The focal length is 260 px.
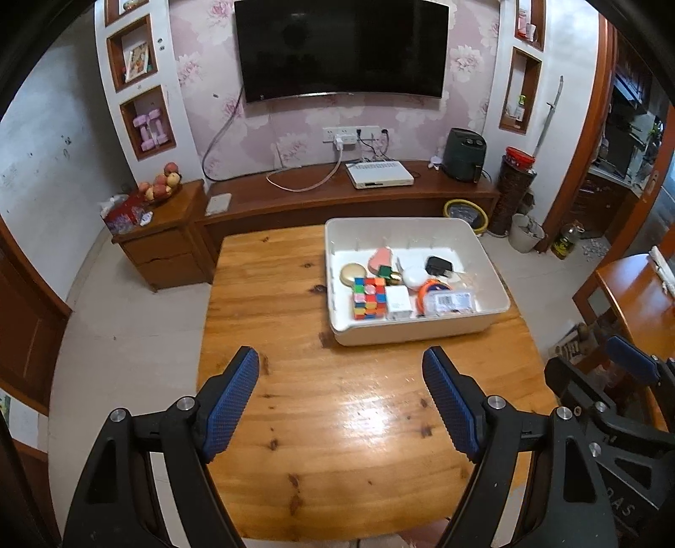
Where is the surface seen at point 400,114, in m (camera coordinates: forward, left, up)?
(1.248, -0.362, 0.976)

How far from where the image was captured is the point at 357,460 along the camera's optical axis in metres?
0.310

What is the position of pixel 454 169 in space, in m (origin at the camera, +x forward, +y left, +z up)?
(1.313, -0.689, 0.663)

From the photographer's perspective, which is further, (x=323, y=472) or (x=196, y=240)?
(x=196, y=240)

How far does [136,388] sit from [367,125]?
190.4 centimetres

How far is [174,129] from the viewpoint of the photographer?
988mm

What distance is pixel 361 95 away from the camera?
1.136 metres

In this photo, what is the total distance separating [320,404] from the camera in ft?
1.207

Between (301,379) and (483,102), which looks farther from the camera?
(483,102)

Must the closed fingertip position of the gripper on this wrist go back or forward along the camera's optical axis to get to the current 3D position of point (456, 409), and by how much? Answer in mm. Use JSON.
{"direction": "back", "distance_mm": 54}

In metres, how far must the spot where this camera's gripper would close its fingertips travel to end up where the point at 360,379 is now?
0.292

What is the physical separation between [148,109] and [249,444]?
1567 mm

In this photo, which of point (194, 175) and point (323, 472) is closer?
point (323, 472)

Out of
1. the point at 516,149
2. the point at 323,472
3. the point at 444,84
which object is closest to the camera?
the point at 323,472

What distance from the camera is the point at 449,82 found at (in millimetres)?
1078

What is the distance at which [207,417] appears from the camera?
0.068m

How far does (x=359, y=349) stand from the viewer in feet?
1.402

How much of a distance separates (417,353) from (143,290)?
1.676m

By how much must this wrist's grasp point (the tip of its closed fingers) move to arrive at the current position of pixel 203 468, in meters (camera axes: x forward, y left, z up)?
(-0.081, 0.036, -0.016)

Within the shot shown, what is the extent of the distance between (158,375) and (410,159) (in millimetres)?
1919

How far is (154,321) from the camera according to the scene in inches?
47.27

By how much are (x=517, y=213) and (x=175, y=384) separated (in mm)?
2349

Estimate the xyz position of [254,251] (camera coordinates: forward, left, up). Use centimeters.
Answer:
(57.8, 19.5, 7.2)

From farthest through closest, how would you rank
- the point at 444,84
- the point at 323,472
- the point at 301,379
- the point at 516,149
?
the point at 516,149 > the point at 444,84 > the point at 301,379 > the point at 323,472

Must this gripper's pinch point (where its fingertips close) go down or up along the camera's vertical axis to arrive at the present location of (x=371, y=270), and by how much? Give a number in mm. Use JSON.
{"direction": "up", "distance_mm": 58}

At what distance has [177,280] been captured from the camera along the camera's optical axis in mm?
1295

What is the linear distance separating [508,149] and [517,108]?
389 mm
